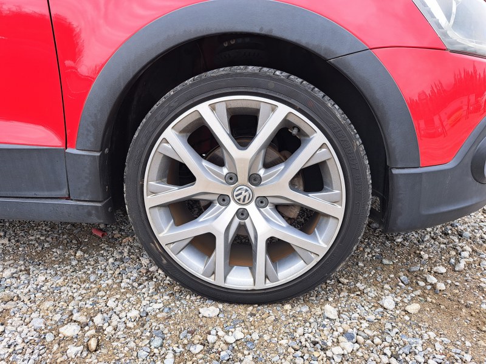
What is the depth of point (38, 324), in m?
0.777
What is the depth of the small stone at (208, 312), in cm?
82.3
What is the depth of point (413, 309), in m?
0.834
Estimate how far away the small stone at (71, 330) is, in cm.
76.4
